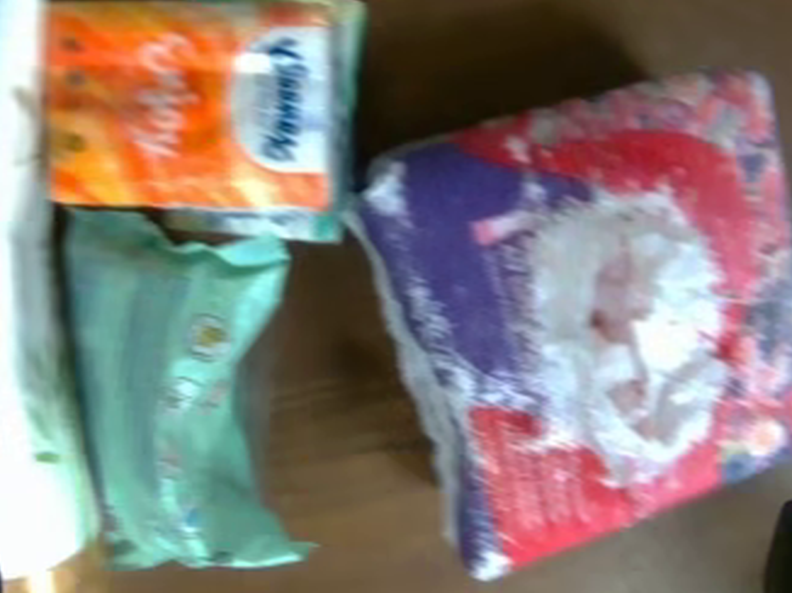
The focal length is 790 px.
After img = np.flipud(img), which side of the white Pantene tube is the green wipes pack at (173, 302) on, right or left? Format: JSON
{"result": "right"}

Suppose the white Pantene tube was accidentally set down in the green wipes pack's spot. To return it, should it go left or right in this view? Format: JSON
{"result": "left"}

